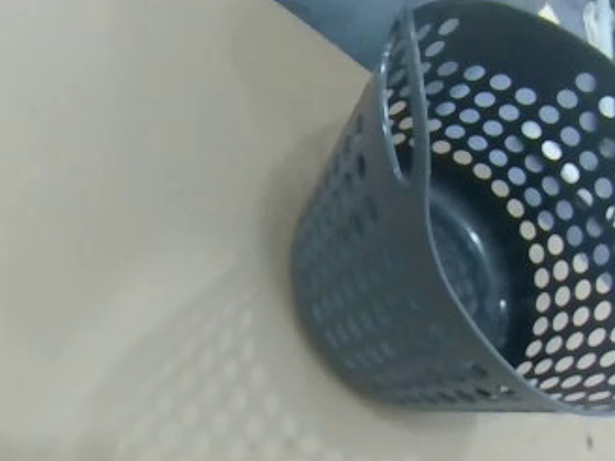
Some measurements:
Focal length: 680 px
* **sensor-to-pixel [353, 394] distance:** 47.7 cm
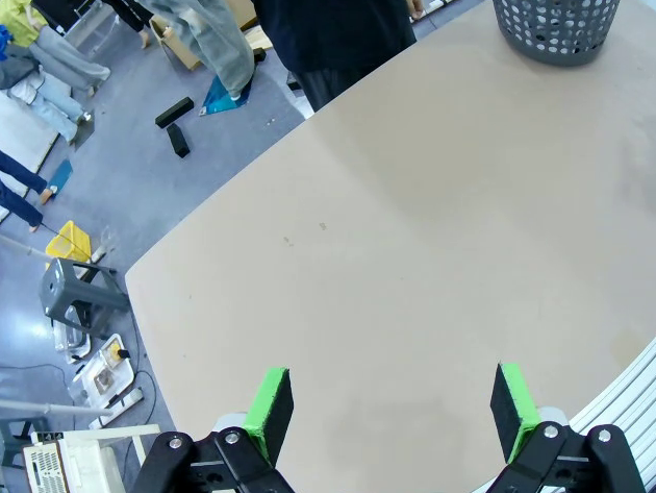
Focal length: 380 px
* **sensor-to-pixel [468, 238] distance:** 45.7 cm
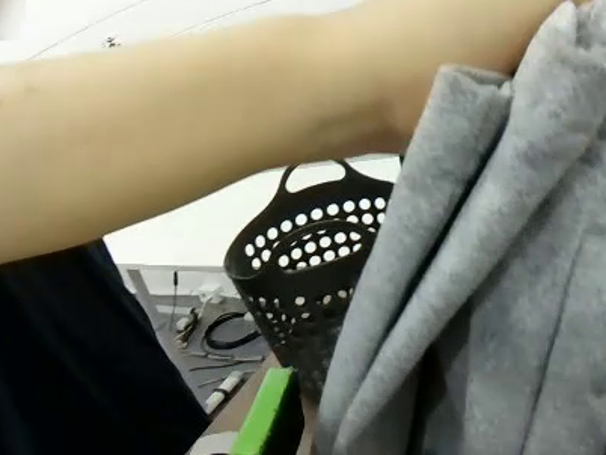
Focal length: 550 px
* **sensor-to-pixel [318, 339] distance:** 55.8 cm
